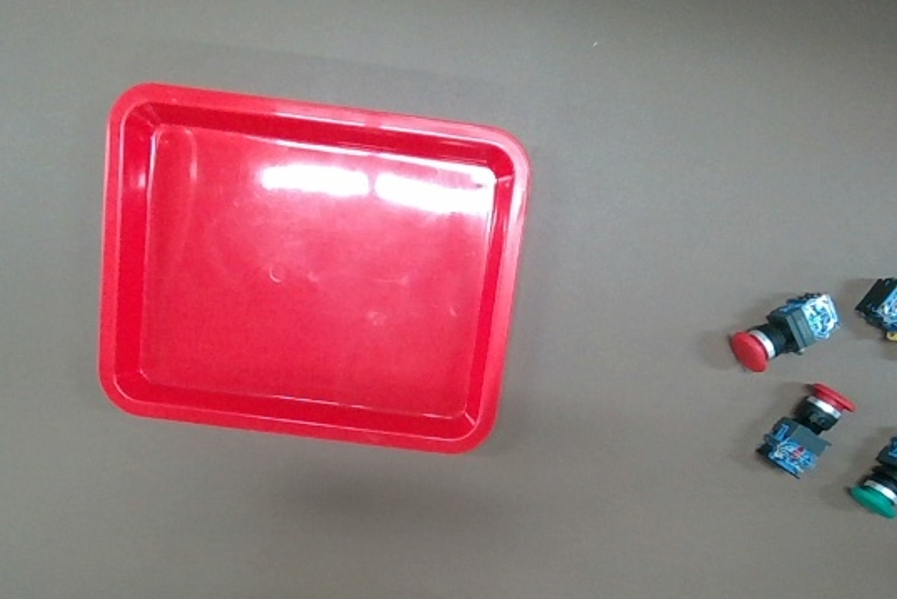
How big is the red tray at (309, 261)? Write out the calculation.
Physical size ≈ 32.9 cm
Opposite edges: (104, 244), (514, 296)
Size in pixels = √((514 - 104)² + (296 - 244)²) = 413 px
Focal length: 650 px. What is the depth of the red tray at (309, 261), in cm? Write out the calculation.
Depth = focal length · physical size / size in pixels = 650 · 32.9 / 413 = 51.8 cm
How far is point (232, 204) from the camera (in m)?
0.535
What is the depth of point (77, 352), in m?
0.559
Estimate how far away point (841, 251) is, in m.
0.547
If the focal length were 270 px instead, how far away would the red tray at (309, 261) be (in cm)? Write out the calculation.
Depth = focal length · physical size / size in pixels = 270 · 32.9 / 413 = 21.5 cm
